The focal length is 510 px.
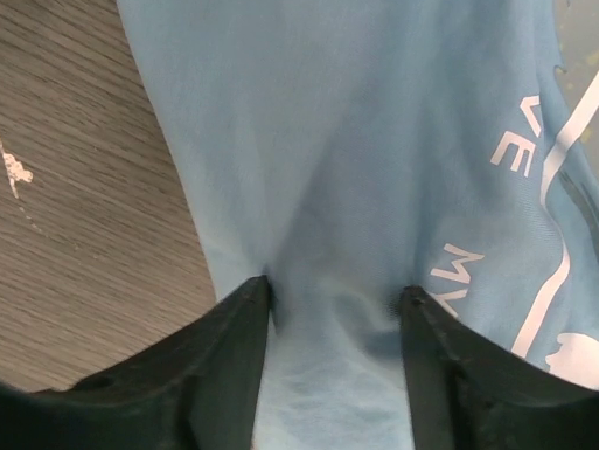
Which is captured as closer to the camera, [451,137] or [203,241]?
[451,137]

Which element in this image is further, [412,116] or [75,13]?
[75,13]

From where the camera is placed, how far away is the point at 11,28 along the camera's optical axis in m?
0.159

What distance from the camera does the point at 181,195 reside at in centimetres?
17.1

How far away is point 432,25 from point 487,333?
89 millimetres

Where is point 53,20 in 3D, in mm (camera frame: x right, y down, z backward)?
(-72, -60, -157)

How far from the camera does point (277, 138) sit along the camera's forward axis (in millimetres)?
136

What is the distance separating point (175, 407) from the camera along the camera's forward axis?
7.0 cm

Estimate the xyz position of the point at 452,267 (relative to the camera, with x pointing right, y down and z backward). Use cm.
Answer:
(4.4, 1.2, -14.0)

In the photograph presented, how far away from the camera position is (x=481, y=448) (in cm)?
6.4

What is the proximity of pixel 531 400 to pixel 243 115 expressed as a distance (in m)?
0.102

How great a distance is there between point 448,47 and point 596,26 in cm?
3.9

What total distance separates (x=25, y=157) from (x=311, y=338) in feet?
0.360

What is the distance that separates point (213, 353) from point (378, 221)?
0.063m

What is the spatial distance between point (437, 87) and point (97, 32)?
10.2 cm

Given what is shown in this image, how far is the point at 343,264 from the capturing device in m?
0.141

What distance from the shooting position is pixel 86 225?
17.7cm

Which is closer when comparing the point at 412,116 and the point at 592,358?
the point at 412,116

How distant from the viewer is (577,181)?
13.2 cm

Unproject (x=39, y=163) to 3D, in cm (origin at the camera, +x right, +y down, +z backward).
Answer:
(-8.4, -2.0, -17.2)

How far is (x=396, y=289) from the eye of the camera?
143mm
